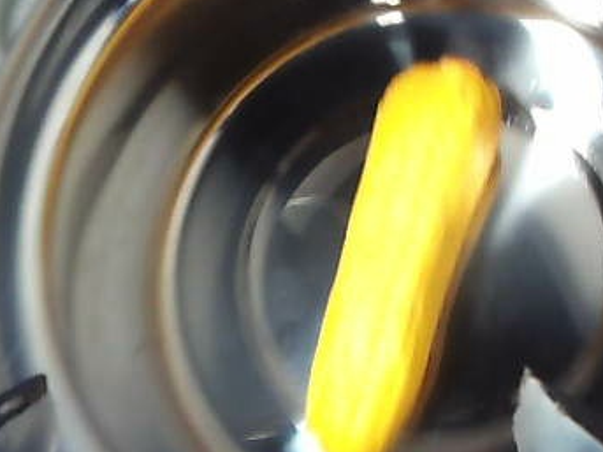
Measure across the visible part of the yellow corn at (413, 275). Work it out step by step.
True span ~ 3.8 cm
Edges: (340, 256), (457, 287)
Apparent span = sqrt((457 - 340)**2 + (287 - 256)**2) = 121 px
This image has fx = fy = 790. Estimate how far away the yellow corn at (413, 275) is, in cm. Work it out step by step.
Distance = focal length * true span / apparent span = 790 * 3.8 / 121 = 24.8 cm
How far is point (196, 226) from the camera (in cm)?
30.3
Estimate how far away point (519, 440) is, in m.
0.133
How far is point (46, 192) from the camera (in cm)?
25.0
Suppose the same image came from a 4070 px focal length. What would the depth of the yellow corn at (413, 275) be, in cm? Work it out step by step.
Distance = focal length * true span / apparent span = 4070 * 3.8 / 121 = 127.8 cm
